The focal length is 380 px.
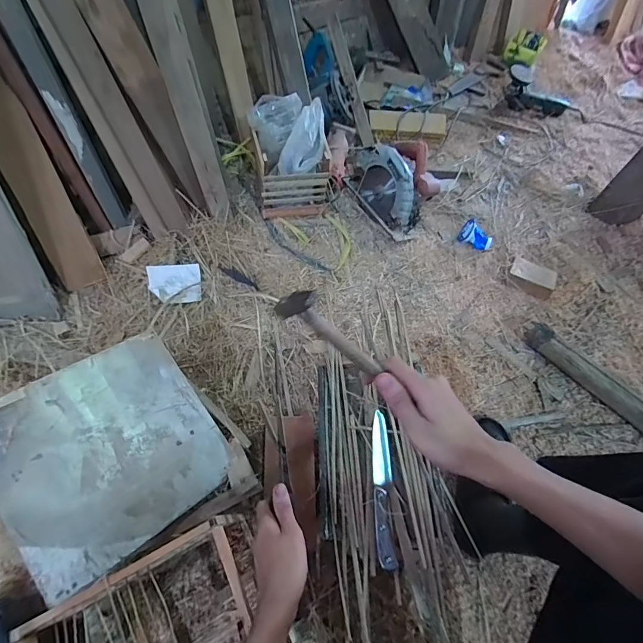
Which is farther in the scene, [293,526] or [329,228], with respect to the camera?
[329,228]

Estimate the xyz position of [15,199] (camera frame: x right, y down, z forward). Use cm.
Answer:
(-69.5, -27.8, 86.6)

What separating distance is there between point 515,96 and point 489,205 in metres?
0.53

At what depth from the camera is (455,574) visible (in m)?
0.72

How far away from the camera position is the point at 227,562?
16.50 inches

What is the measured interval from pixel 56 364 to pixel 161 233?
16.39 inches

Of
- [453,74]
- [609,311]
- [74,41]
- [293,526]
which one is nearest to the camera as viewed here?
[293,526]

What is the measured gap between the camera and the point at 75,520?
56.2 cm

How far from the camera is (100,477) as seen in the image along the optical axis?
598 mm

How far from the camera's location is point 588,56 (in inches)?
64.95

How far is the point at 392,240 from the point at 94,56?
0.82 m

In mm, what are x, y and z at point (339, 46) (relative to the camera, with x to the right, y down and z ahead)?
(55, -864, 1200)

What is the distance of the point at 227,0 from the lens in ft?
3.30

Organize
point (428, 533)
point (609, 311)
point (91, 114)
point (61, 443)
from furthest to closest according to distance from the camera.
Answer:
1. point (609, 311)
2. point (91, 114)
3. point (61, 443)
4. point (428, 533)

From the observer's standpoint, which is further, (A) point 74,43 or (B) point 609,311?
(B) point 609,311

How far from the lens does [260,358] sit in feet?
3.02

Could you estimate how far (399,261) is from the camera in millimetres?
1093

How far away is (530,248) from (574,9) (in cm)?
157.7

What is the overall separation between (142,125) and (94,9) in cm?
22.1

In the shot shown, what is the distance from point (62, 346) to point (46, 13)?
2.267 ft

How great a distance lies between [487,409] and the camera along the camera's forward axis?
2.837 ft

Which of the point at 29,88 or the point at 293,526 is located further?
the point at 29,88

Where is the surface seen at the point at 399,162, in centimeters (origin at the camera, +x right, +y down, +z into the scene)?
(20.9, -42.8, 102.9)
